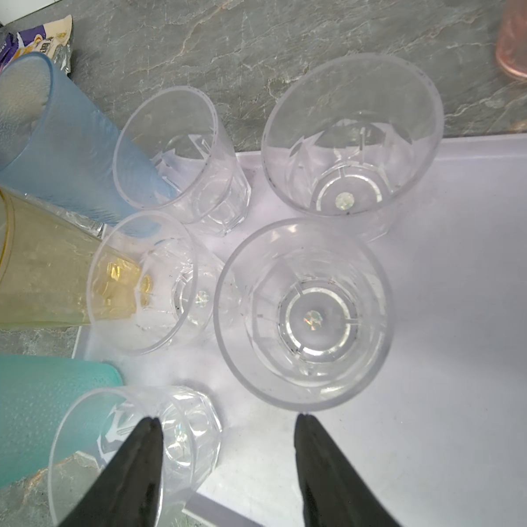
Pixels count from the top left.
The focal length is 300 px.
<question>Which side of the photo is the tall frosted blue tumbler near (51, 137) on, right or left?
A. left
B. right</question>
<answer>A. left</answer>
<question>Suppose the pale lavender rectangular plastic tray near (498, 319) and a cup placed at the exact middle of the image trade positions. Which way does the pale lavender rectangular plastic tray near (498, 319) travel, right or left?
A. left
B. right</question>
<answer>A. left</answer>
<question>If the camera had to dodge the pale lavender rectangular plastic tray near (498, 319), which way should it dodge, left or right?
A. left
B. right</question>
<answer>A. left</answer>
